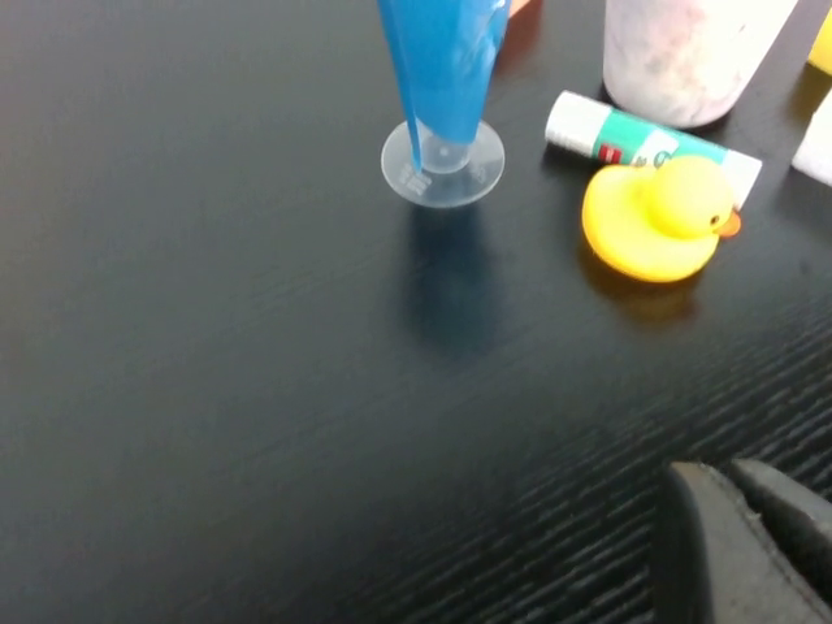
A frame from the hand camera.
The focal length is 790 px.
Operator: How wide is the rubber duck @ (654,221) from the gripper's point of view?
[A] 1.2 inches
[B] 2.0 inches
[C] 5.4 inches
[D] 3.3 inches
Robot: [B]
